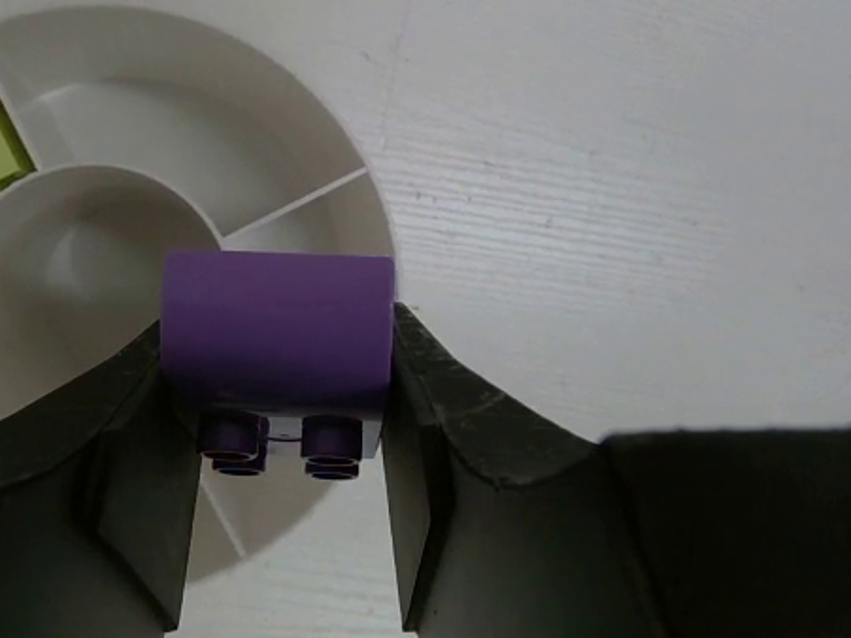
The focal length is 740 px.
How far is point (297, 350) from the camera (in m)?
0.108
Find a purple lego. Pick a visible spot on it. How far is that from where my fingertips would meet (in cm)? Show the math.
Where the fingertips would meet: pixel (289, 316), depth ~ 14.9 cm
Purple lego: pixel (272, 336), depth ~ 10.7 cm
Ahead = object depth - fingertip depth = 10.7 - 14.9 = -4.2 cm
Right of the fingertips ~ -0.1 cm
Down from the fingertips ~ -0.1 cm
Straight-line distance = sqrt(ahead**2 + right**2 + down**2) = sqrt((-4.2)**2 + (-0.1)**2 + (-0.1)**2) = 4.2 cm
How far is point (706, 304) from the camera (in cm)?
30.9
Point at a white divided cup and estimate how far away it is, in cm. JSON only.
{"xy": [55, 272], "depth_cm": 24.3}
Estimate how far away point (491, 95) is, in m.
0.299
